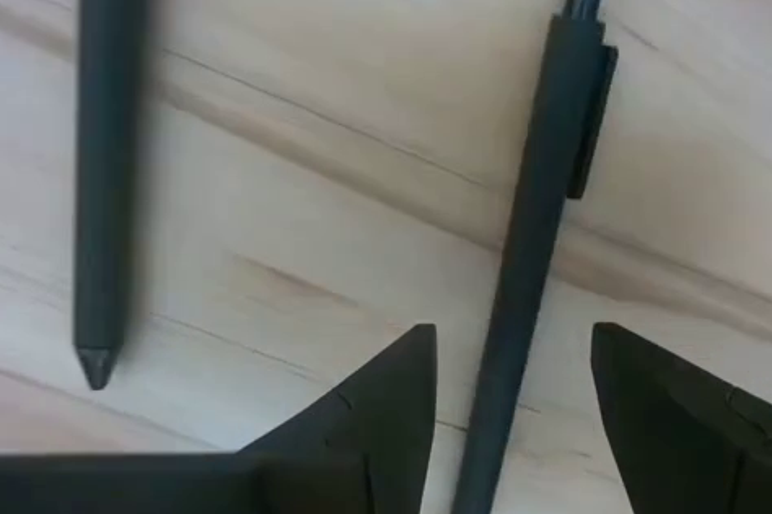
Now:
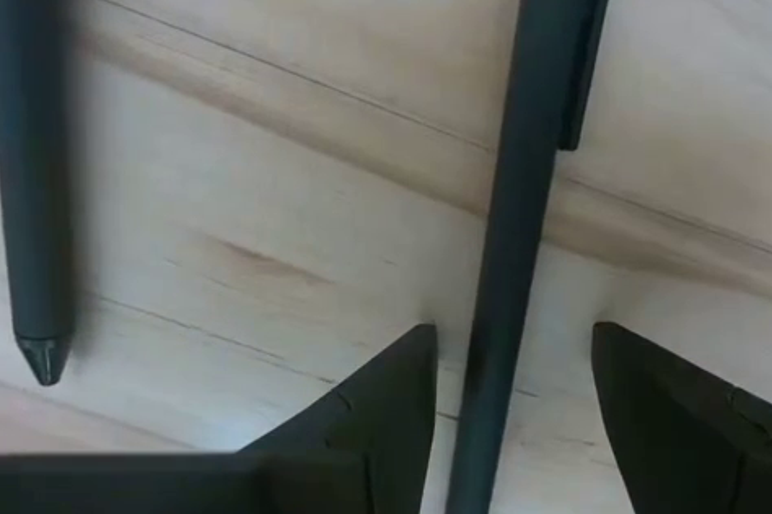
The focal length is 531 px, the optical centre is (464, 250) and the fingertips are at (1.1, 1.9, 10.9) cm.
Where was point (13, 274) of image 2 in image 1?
[78, 287]
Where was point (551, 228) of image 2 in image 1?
[558, 262]
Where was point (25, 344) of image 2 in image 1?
[83, 352]
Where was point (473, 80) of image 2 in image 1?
[494, 136]
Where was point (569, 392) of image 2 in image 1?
[569, 409]
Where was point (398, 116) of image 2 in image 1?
[430, 164]
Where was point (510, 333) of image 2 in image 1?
[519, 348]
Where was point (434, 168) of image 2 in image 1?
[458, 210]
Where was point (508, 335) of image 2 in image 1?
[517, 350]
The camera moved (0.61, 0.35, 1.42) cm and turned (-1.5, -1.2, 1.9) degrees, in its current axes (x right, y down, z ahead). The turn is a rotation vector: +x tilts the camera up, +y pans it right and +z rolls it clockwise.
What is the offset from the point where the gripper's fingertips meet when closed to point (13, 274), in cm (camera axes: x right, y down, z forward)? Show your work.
In image 1: (78, 287)
Lens distortion: small
Corrected for the turn = (78, 287) rotated by (1.5, 1.2, -1.9) degrees = (97, 285)
Shift in x = 97 - 13 = 84 px
Pixels from centre = 97 - 464 = -367 px
Depth = (focal length · move right - pixels from centre · move ahead) / shift = (531 · 0.61 - (-367) · 1.42) / 84 = (323.91 - (-521.14)) / 84 = 845.05 / 84 = 10.1 cm
Right of the camera = (x - centre x) · depth / focal length = (13 - 464) · 10.1 / 531 = -8.6 cm
Down from the camera = (y - centre y) · depth / focal length = (274 - 250) · 10.1 / 531 = 0.5 cm
From the fingertips = (right, down, depth) - fingertips = (-8.6, 0.5, 10.1) - (1.1, 1.9, 10.9) = (-9.7, -1.4, -0.8) cm
Would closing now pinch that exact spot? no
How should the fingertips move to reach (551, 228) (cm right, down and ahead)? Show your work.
In image 1: (558, 262)
Lens distortion: small
Corrected for the turn = (558, 262) rotated by (1.5, 1.2, -1.9) degrees = (570, 245)
Shift in x = 570 - 551 = 19 px
Pixels from centre = 570 - 464 = 106 px
Depth = (focal length · move right - pixels from centre · move ahead) / shift = (531 · 0.61 - 106 · 1.42) / 19 = (323.91 - 150.52) / 19 = 173.39 / 19 = 9.1 cm
Right of the camera = (x - centre x) · depth / focal length = (551 - 464) · 9.1 / 531 = 1.5 cm
Down from the camera = (y - centre y) · depth / focal length = (228 - 250) · 9.1 / 531 = -0.4 cm
From the fingertips = (right, down, depth) - fingertips = (1.5, -0.4, 9.1) - (1.1, 1.9, 10.9) = (0.4, -2.3, -1.8) cm
Would closing now pinch that exact spot? no
